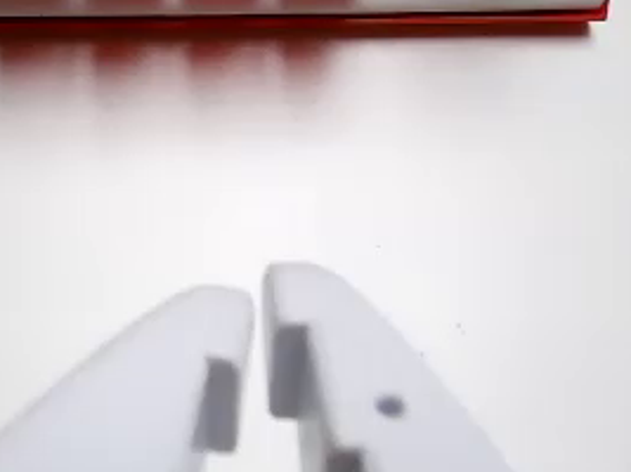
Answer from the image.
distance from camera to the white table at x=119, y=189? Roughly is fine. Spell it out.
twenty-four centimetres

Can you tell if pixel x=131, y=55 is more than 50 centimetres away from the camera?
no

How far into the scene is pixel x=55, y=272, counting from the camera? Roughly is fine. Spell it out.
twenty-three centimetres

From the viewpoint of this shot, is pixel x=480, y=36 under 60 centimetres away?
yes

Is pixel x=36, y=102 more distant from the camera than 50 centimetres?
no

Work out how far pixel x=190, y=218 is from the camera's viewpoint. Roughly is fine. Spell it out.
twenty-five centimetres

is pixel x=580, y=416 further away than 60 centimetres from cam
no

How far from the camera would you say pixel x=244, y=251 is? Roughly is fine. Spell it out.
twenty-four centimetres

